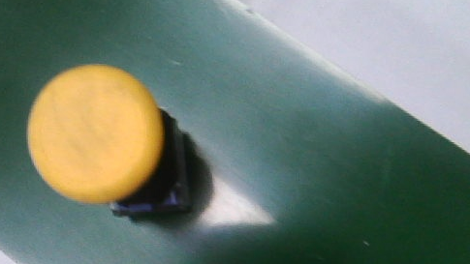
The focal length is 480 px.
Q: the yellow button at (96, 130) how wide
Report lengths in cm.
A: Close to 3.7 cm.
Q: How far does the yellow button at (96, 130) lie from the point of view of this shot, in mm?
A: The camera is 129 mm from the yellow button at (96, 130).
